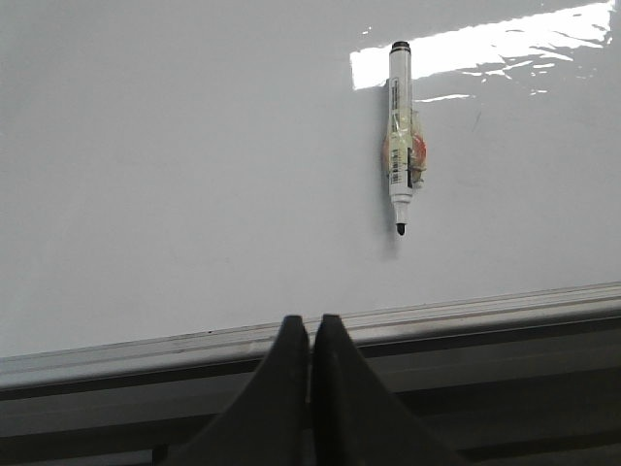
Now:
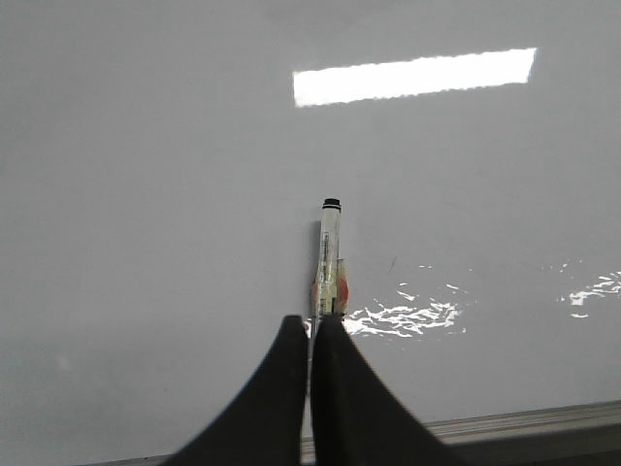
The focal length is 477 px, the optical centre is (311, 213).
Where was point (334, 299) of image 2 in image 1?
[410, 150]
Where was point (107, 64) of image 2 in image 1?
out of view
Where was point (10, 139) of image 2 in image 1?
[59, 24]
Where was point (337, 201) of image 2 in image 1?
[406, 44]
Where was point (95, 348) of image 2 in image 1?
[151, 219]
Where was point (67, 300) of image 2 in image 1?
[120, 173]
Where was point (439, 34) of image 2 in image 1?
out of view
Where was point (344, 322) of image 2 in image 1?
[423, 184]
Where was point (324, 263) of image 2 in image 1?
[395, 111]
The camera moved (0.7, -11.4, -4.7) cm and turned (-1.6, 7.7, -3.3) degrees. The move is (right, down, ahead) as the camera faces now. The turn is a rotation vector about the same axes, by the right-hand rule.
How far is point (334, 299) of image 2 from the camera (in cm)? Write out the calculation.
Same point in image 1: (410, 150)
Lens distortion: small
Corrected for the turn = (410, 150) rotated by (1.6, -7.7, 3.3) degrees = (349, 142)
Parallax in y = 142 - 299 = -157 px
Pixels from centre = 142 - 213 = -71 px
Depth = (focal length * move down - pixels from centre * move ahead) / parallax = (477 * (-11.4) - (-71) * (-4.7)) / (-157) = (-5437.8 - 333.7) / (-157) = -5771.5 / (-157) = 36.8 cm
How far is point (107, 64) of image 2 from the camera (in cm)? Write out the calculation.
Same point in image 1: out of view, so can't triangulate
Estimated depth: about 43.0 cm
